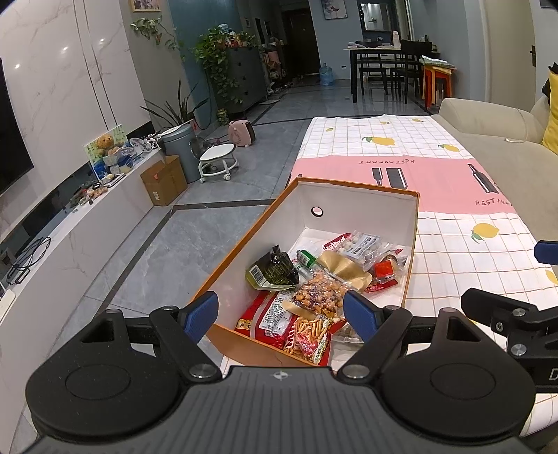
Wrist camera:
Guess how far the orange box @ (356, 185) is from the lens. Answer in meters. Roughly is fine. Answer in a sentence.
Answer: The estimated depth of the orange box @ (356, 185) from the camera is 0.38 meters.
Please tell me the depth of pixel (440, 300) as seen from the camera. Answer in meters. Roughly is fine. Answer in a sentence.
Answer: Pixel (440, 300) appears at a camera distance of 0.32 meters.
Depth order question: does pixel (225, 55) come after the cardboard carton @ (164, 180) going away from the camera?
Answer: Yes
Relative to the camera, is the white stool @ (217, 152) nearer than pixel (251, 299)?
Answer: No
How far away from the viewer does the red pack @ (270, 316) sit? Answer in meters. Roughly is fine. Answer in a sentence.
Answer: The camera is separated from the red pack @ (270, 316) by 0.31 meters.
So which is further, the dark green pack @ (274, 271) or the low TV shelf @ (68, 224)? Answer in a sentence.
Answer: Ranking the dark green pack @ (274, 271) and the low TV shelf @ (68, 224) by depth, the farther comes out as the low TV shelf.
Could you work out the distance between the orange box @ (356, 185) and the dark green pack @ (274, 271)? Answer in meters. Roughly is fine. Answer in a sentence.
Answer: The distance from the orange box @ (356, 185) to the dark green pack @ (274, 271) is 0.18 meters.
